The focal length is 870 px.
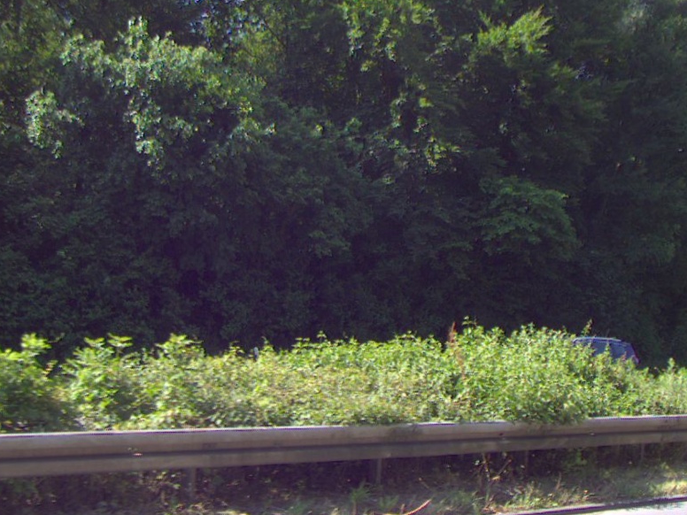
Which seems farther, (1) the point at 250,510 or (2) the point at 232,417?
(2) the point at 232,417

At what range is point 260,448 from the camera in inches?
283

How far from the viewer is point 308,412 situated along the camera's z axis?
770cm

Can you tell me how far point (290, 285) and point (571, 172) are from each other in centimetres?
1465

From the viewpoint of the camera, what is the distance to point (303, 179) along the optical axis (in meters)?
26.5

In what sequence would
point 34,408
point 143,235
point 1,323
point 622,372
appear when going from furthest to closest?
1. point 143,235
2. point 1,323
3. point 622,372
4. point 34,408

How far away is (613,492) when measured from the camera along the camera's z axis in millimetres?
8994

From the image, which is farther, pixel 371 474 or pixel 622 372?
pixel 622 372

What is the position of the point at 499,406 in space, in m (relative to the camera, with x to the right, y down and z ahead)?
(1.55, 1.45, 8.94)

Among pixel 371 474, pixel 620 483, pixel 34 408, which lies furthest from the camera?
pixel 620 483

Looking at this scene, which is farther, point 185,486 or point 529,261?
point 529,261

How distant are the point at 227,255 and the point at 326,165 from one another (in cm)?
506

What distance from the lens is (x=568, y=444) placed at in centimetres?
1000

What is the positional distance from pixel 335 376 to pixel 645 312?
35.2 m

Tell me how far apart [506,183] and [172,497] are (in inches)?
947

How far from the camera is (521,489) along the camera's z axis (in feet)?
28.0

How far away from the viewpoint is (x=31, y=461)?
597cm

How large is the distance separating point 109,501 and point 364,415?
2.38 meters

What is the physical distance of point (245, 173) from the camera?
988 inches

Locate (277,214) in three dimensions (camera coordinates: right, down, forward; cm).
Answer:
(-240, -145, 3118)

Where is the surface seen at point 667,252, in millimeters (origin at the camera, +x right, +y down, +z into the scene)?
(13771, -74, 39747)

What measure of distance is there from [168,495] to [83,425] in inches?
38.9

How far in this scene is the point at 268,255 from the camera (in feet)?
92.6
